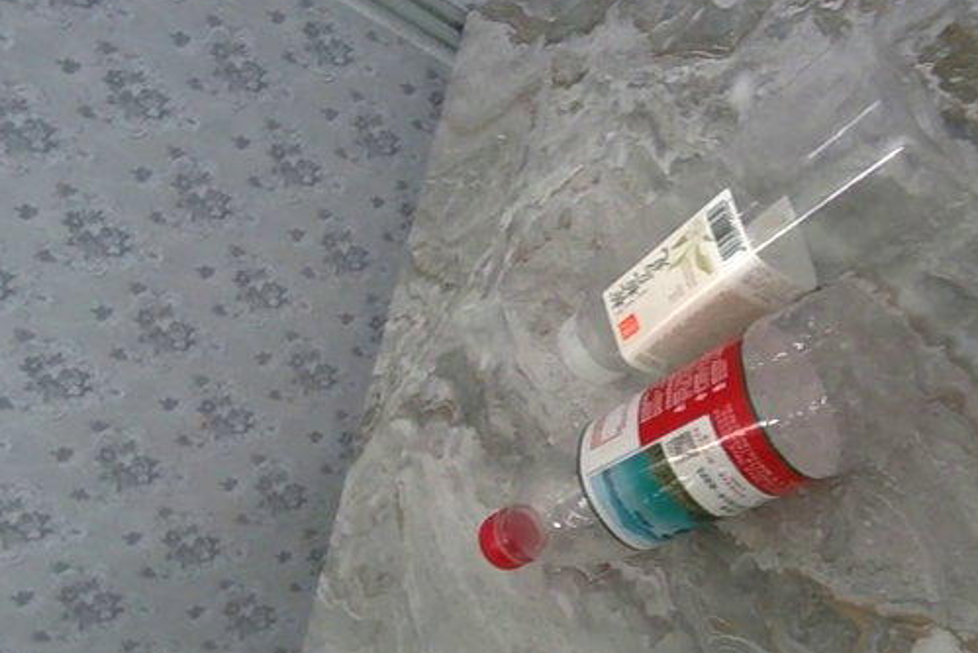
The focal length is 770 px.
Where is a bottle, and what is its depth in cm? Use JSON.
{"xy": [806, 395], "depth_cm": 28.3}
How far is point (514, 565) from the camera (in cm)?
40.3
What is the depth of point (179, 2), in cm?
61.1
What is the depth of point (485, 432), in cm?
51.3
